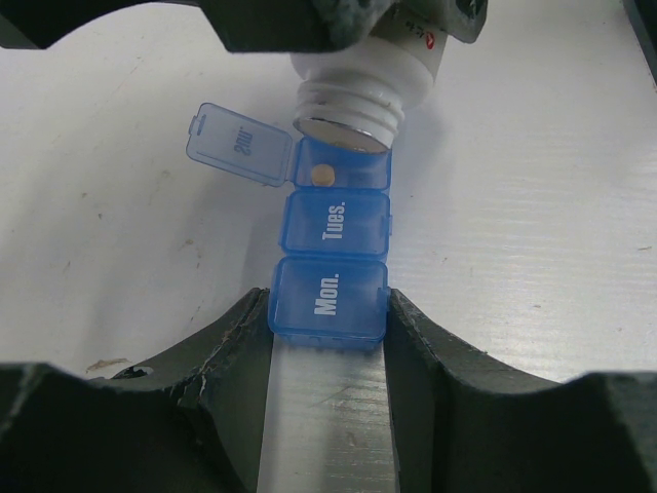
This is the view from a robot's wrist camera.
Query: Taking depth into account, what's the distance between the spot at pixel (466, 192) and the spot at pixel (434, 142), in millimeters? Use a full sentence.
Result: A string stretched from the spot at pixel (466, 192) to the spot at pixel (434, 142) would measure 31 mm.
Query: How long would a straight line from the spot at pixel (556, 169) to the spot at pixel (410, 387) be, in millimeters? Use a full sentence.
Result: Going straight from the spot at pixel (556, 169) to the spot at pixel (410, 387) covers 132 mm.
Query: dist the spot at pixel (434, 193) to the spot at pixel (268, 412), in millimeters? Use a full sentence.
Result: Measured in 3D, the distance from the spot at pixel (434, 193) to the spot at pixel (268, 412) is 112 mm.
Query: Is distance camera to the spot at pixel (354, 330) smaller than 99 mm? (Y/N)
Result: N.
Query: In this picture, how far from the camera is the spot at pixel (410, 387), in millimeters? Use a full sentence.
Result: From the lens, the spot at pixel (410, 387) is about 98 mm away.
